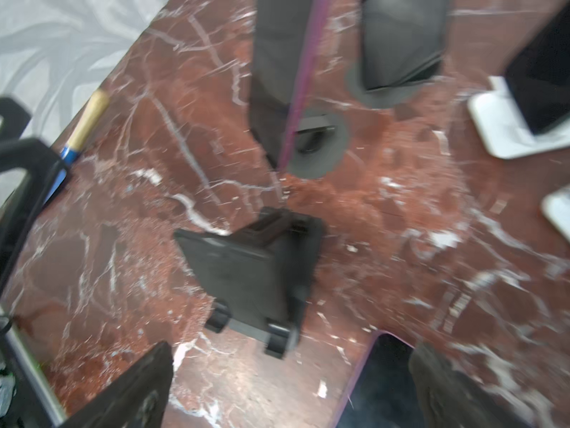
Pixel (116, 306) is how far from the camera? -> about 274 mm
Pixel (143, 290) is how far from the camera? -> about 271 mm
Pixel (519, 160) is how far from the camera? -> about 209 mm
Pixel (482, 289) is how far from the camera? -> about 188 mm
